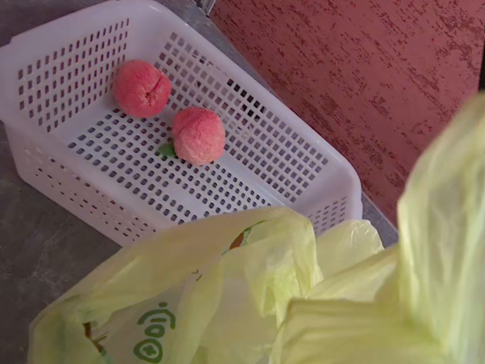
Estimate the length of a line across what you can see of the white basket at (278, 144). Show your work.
Physical span ≈ 24.7 cm
Edge pixels: (95, 228), (232, 61)
Span in pixels = √((232 - 95)² + (228 - 61)²) = 216 px
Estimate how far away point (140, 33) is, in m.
0.461
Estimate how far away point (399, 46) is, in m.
0.693
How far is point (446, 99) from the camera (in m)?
0.689
